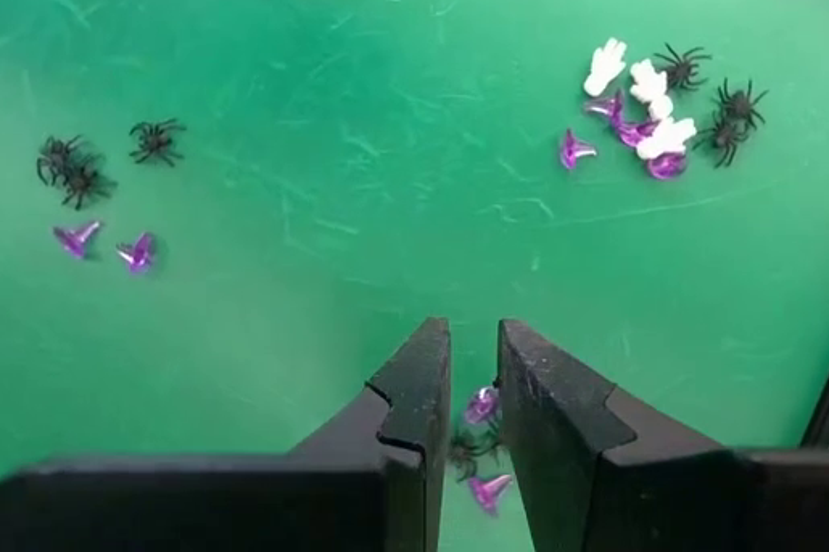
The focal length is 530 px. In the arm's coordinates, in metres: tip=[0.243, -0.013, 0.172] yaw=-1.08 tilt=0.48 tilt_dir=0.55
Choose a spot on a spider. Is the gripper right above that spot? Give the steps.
Spider: pixel (477, 446)
Going straight down, the gripper lands at: (460, 332)
Gap right in the image: about 0.009 m
Gap up in the image: about -0.062 m
Image right, in the arm's axes = (cos(yaw), sin(yaw)) = (cos(-1.08), sin(-1.08)) = (0.471, -0.882)
Image up, in the arm's axes = (-sin(yaw), cos(yaw)) = (0.882, 0.471)
Move = gap right * image right + gap up * image up = 0.009 * (0.471, -0.882) + (-0.062) * (0.882, 0.471) = (-0.050, -0.037) m
Goal = tip + move = (0.243, -0.013) + (-0.050, -0.037) = (0.193, -0.050) m
Distance to move = sqrt((-0.050)^2 + (-0.037)^2) = 0.062 m
Lined up (within 0.02 m)? 0.062 >= 0.02, so no
